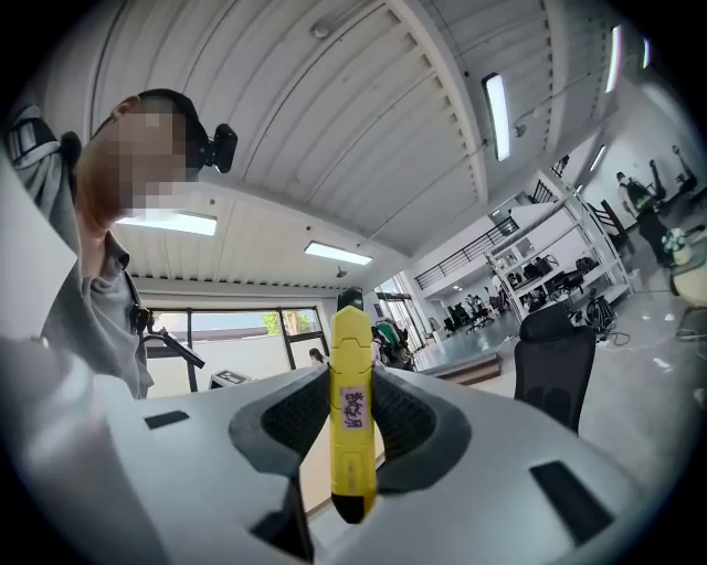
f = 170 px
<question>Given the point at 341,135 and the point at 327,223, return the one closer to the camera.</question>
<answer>The point at 341,135.</answer>
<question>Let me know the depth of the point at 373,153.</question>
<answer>Roughly 1.48 meters.</answer>
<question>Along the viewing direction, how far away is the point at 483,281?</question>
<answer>Roughly 5.15 meters.</answer>
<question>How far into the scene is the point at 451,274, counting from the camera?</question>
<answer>Roughly 5.18 meters.</answer>
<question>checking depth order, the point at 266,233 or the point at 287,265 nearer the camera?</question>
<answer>The point at 266,233.</answer>
